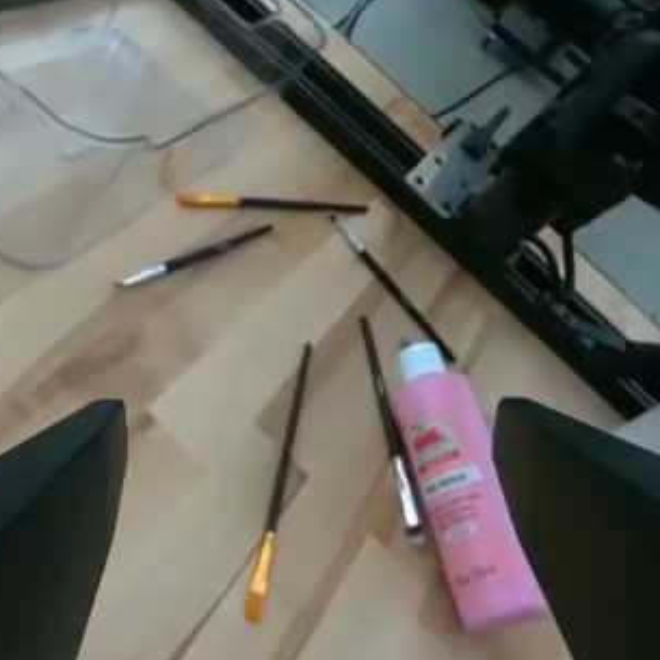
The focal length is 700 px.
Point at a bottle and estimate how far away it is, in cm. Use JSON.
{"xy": [492, 585], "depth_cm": 34.8}
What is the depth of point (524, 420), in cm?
9.7
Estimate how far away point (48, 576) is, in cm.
7.7
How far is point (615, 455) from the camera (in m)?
0.084
